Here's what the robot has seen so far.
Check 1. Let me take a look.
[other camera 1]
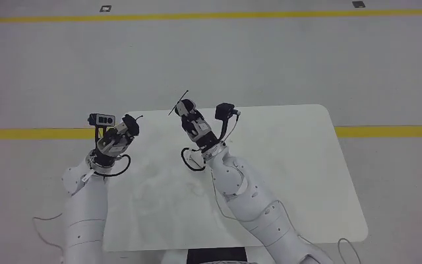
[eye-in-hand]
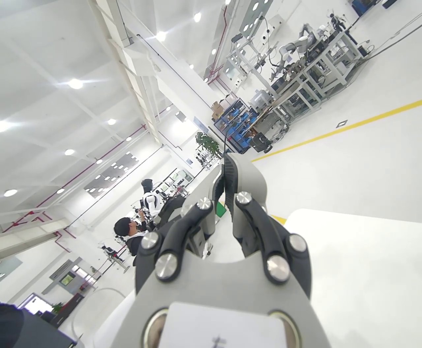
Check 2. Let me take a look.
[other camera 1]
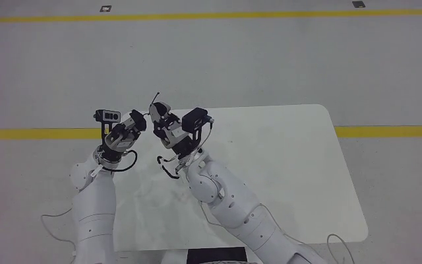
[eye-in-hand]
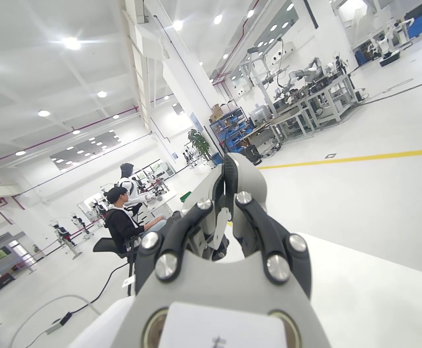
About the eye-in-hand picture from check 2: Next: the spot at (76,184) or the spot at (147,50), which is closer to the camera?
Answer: The spot at (147,50).
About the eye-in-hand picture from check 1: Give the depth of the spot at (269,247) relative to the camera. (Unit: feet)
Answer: 0.2 ft.
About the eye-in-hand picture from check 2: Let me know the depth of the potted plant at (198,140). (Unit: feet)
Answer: 16.1 ft.
